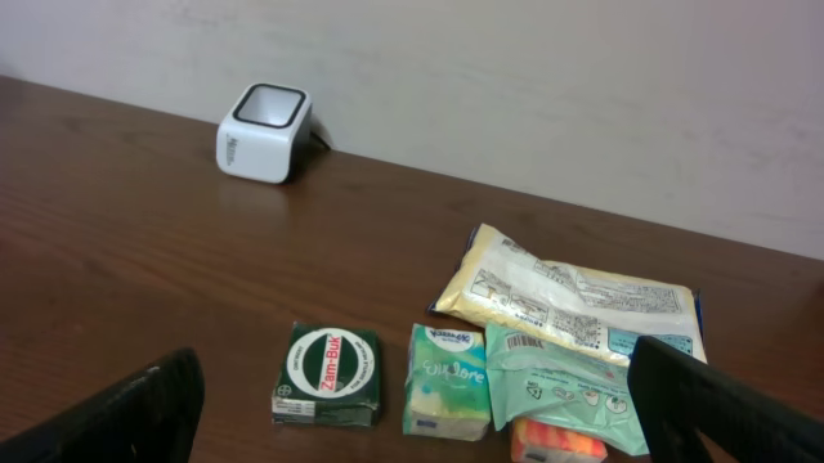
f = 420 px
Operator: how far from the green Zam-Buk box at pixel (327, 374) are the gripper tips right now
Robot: 177 mm.
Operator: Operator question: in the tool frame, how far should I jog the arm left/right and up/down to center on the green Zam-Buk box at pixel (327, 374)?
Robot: Left by 50 mm, down by 116 mm.
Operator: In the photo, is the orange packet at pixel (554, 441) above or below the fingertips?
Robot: Below.
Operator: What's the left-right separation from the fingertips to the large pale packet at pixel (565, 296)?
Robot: Right by 131 mm.
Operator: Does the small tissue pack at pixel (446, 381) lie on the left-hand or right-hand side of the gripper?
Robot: Right.
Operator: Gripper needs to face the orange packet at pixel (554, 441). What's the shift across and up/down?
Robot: Right by 83 mm, down by 137 mm.
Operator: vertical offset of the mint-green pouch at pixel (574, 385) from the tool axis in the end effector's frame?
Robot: Down by 114 mm.
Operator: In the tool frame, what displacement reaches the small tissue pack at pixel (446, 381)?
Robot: Right by 23 mm, down by 124 mm, forward by 127 mm.
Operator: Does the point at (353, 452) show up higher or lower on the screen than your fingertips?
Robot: Lower.
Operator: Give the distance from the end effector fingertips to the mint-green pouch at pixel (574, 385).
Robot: 189 mm.
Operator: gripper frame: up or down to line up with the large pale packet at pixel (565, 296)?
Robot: Down.
